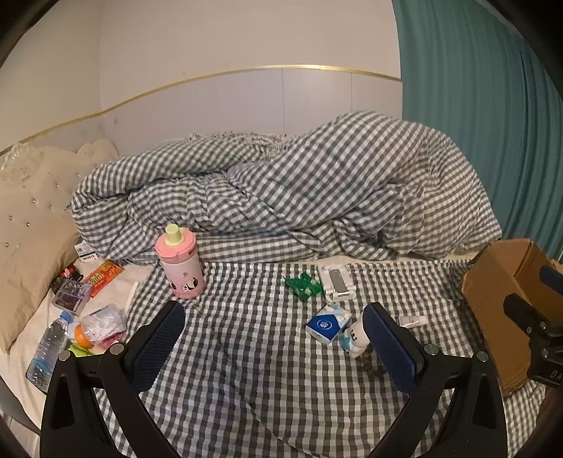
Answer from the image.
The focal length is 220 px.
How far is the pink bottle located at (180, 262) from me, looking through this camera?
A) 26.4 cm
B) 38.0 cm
B
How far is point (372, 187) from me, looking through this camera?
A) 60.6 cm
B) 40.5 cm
B
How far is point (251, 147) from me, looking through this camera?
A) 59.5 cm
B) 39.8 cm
A
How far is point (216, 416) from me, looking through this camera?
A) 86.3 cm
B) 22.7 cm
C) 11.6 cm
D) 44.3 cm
B
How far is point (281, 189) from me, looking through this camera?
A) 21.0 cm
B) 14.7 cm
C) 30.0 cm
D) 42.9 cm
D
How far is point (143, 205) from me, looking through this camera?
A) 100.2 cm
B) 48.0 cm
B
